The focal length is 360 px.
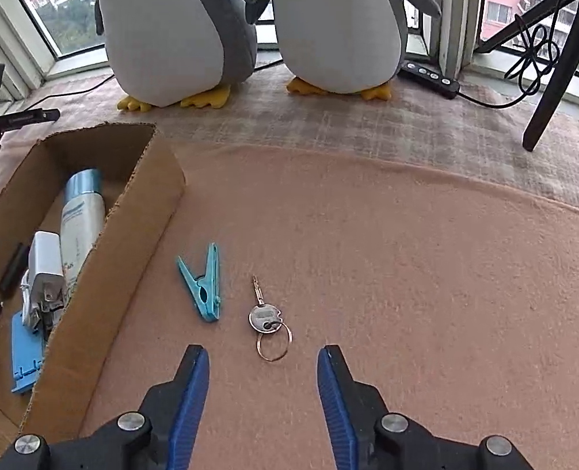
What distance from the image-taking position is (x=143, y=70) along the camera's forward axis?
329mm

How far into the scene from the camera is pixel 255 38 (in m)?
0.34

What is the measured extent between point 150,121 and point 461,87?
343mm

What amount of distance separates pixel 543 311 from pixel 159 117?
405 mm

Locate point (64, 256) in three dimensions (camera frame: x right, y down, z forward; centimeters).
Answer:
(-17.3, 1.4, 23.5)

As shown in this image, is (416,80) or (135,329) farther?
(416,80)

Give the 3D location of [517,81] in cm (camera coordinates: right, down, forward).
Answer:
(26.3, -17.9, 32.0)

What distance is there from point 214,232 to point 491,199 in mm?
217

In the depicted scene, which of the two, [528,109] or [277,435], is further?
[528,109]

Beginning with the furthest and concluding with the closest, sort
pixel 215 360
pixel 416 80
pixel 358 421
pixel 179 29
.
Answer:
pixel 416 80
pixel 179 29
pixel 215 360
pixel 358 421

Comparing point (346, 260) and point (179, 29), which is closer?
point (346, 260)

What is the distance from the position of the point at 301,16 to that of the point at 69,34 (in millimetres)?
497

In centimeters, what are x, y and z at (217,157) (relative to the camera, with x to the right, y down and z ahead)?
(-6.4, -7.0, 30.9)

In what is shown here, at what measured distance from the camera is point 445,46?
0.31 meters

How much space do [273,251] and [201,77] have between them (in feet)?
0.70

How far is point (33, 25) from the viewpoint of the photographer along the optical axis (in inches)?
17.51

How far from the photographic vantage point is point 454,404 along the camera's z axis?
17.5 cm

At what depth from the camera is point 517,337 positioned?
7.44 inches

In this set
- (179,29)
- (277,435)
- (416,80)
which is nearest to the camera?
(277,435)

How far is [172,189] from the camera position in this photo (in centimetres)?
27.1

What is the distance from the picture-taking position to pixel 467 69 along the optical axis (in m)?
0.34

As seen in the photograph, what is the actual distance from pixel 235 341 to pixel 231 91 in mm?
277

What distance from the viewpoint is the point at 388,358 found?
0.20 metres
